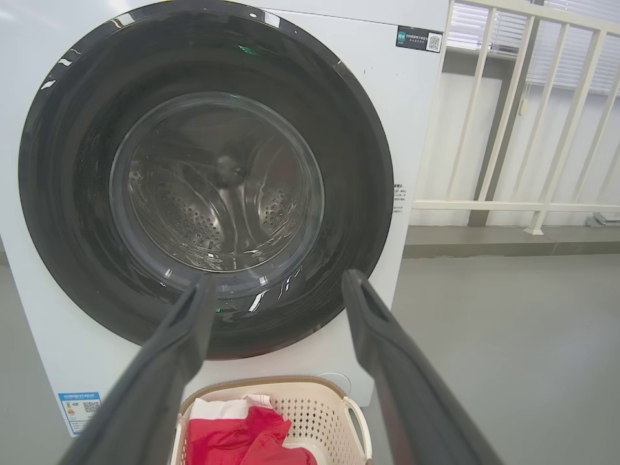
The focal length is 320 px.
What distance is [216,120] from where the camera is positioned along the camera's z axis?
41.9 centimetres

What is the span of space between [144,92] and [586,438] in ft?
3.429

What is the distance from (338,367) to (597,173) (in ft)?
6.868

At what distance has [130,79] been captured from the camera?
1.157 ft

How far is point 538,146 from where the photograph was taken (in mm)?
1732

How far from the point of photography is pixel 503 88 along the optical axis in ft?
5.301

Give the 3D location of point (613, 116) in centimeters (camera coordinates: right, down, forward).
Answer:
(162.5, -62.3, 173.4)

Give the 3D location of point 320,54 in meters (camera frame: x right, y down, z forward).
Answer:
(0.012, -0.204, 0.373)

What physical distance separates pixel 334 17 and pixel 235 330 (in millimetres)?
459

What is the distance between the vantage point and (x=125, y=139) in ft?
1.304

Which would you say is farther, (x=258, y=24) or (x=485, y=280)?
(x=485, y=280)

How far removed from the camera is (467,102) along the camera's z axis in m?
1.553

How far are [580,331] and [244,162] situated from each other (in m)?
1.234

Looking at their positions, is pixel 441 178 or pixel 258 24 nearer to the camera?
pixel 258 24

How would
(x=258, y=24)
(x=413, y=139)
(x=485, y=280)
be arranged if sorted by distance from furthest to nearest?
(x=485, y=280) → (x=413, y=139) → (x=258, y=24)

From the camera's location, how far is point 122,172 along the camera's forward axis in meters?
0.422

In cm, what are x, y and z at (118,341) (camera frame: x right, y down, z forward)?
(-31.1, 17.8, 48.4)

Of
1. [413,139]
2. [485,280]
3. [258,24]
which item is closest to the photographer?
[258,24]

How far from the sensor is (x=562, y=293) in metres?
1.291

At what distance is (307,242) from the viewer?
50.9cm

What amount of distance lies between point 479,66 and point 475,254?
856mm

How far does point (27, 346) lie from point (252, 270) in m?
0.711

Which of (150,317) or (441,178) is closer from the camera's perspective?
(150,317)
